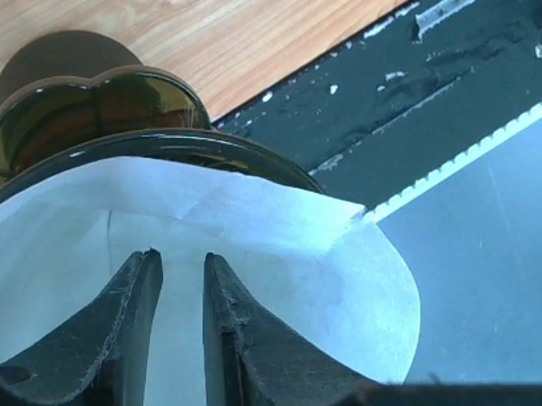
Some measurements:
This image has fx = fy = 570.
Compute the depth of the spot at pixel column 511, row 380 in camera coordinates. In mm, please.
About 566 mm from the camera.

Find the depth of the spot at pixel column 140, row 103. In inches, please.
The spot at pixel column 140, row 103 sits about 7 in away.

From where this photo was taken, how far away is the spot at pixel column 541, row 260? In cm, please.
Close to 51 cm.

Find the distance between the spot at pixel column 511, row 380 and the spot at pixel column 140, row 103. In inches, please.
Estimated: 20 in.

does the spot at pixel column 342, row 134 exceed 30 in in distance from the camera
No.

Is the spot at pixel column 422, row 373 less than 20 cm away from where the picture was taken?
No.

